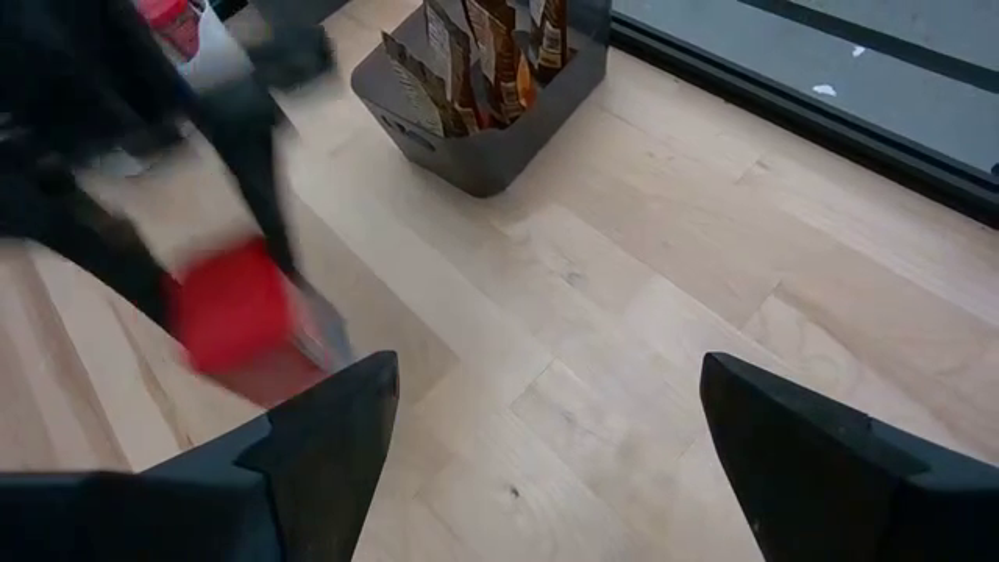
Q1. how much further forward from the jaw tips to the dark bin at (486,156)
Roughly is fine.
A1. 28 cm forward.

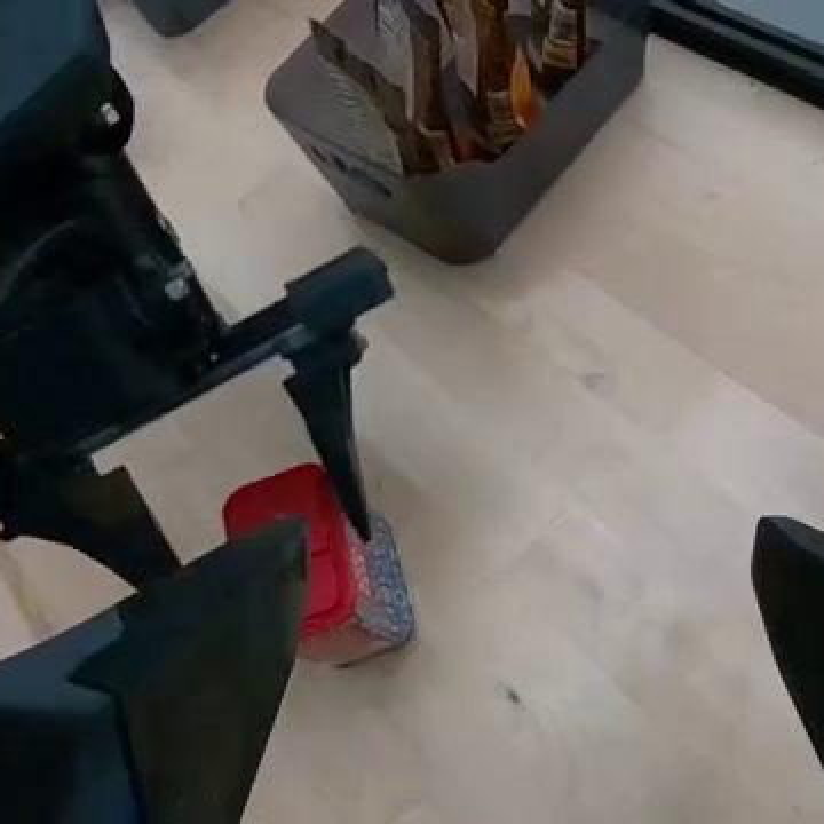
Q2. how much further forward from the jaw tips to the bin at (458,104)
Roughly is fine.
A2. 32 cm forward.

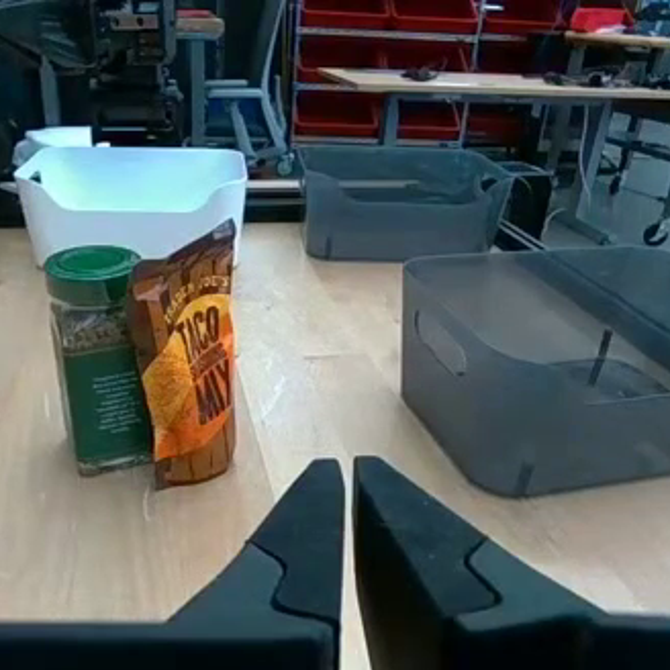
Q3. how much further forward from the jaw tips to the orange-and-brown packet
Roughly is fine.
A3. 19 cm forward.

